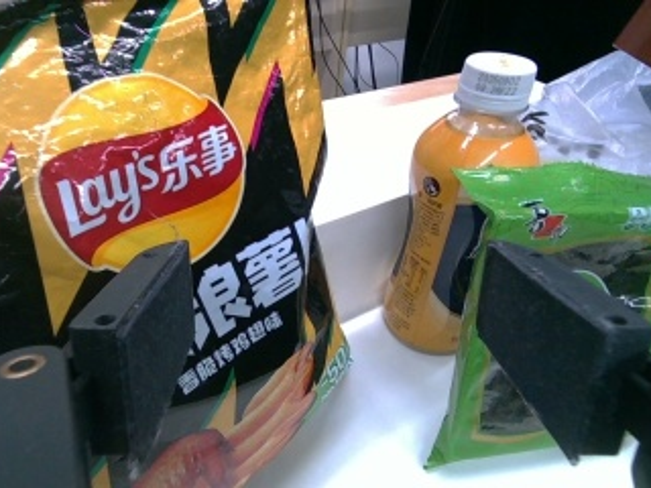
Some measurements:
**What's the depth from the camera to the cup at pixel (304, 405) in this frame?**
I don't see the cup anywhere in the frame.

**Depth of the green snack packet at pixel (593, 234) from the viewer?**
18.3 cm

